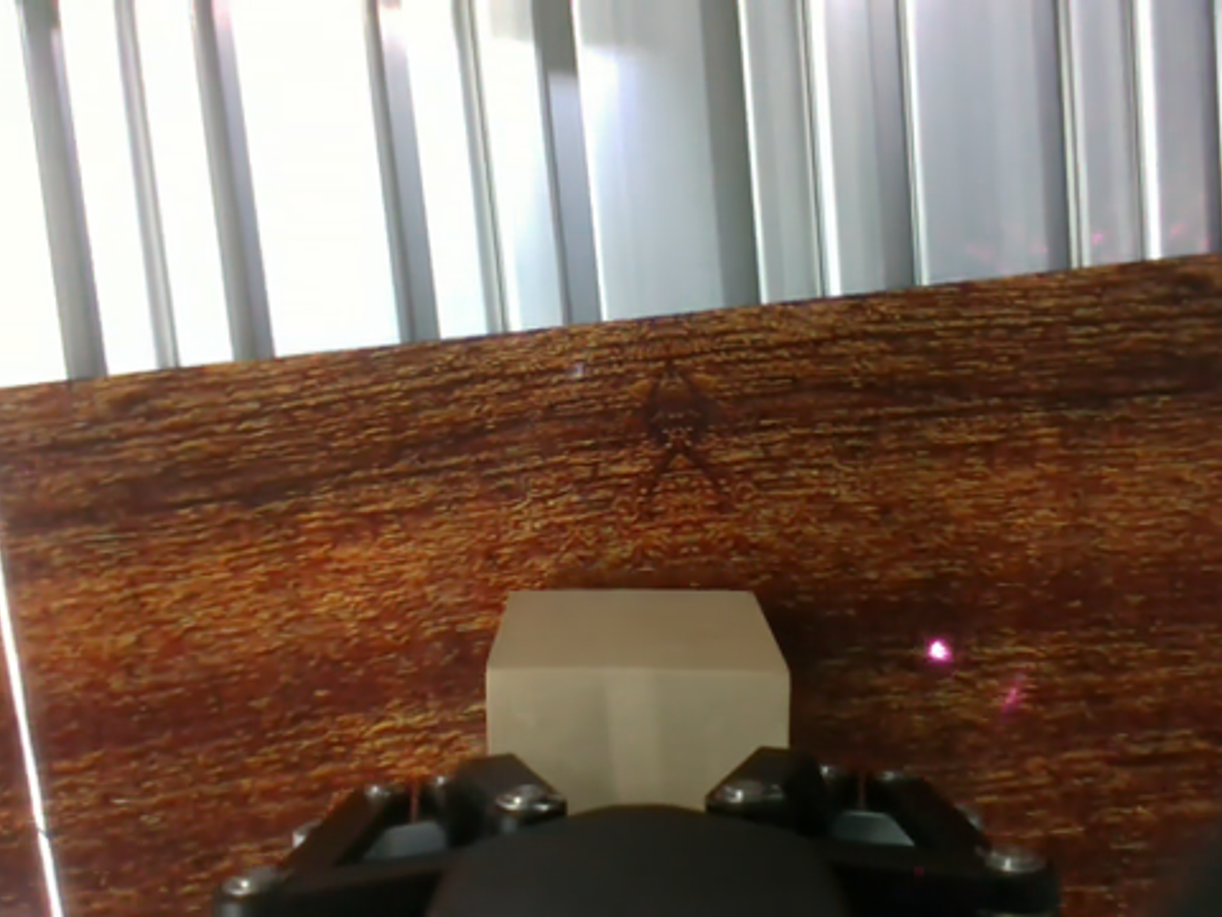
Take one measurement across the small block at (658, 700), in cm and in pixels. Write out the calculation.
Actual span ≈ 5.1 cm
Opposite edges: (487, 700), (790, 700)
Span in pixels = 790 - 487 = 303 px
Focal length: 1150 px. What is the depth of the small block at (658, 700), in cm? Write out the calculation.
Depth = focal length * actual span / span in pixels = 1150 * 5.1 / 303 = 19.4 cm
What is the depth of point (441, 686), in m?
0.288
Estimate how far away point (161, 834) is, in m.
0.288
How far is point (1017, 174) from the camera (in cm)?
28.4
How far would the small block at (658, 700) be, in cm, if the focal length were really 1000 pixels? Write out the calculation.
Depth = focal length * actual span / span in pixels = 1000 * 5.1 / 303 = 16.8 cm
